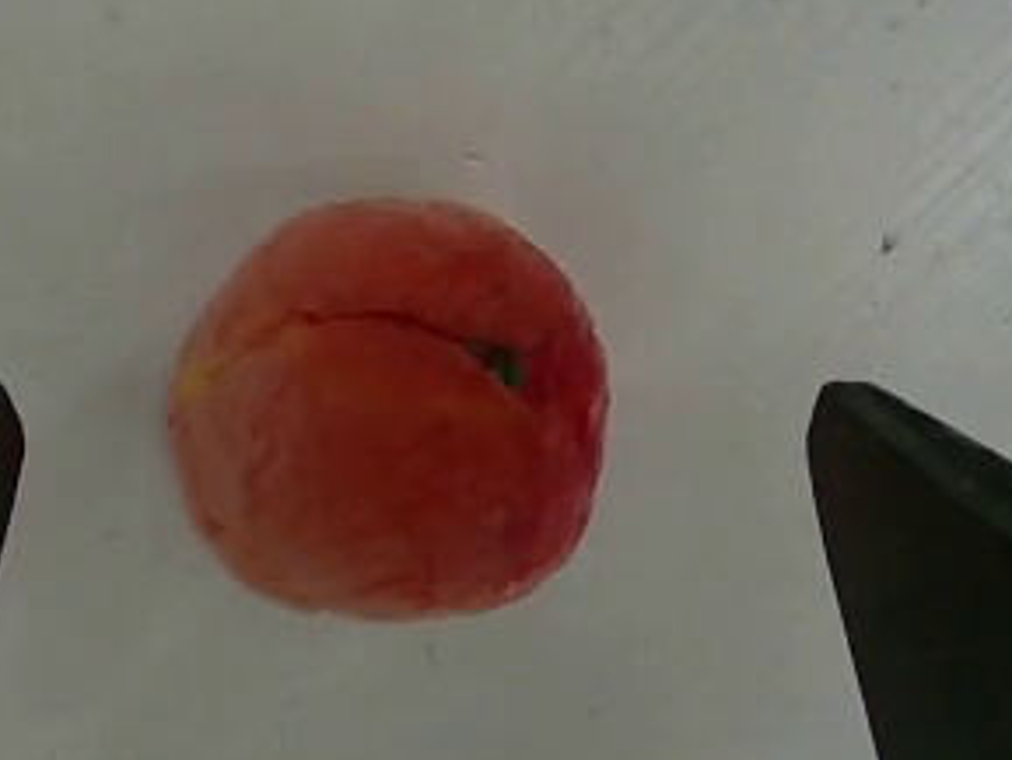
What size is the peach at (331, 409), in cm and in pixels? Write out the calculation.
Actual size: about 6.7 cm
Opposite edges: (169, 409), (607, 409)
Apparent size = 607 - 169 = 438 px
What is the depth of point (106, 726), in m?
0.255
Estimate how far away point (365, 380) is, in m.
0.186
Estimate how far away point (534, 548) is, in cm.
19.7
